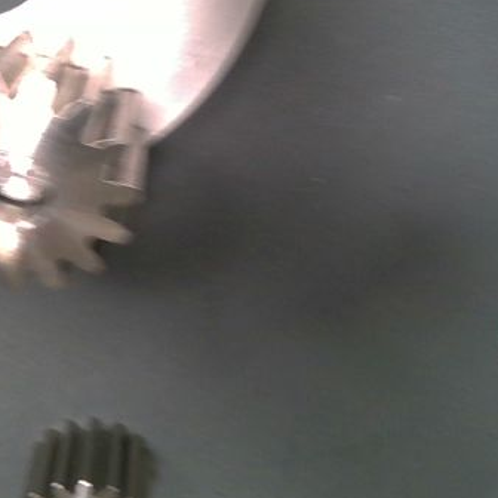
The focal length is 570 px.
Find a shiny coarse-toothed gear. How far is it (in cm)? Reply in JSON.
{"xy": [89, 476], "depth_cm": 17.7}
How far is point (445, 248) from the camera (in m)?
0.166
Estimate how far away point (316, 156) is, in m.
0.153
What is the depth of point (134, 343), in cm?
17.7
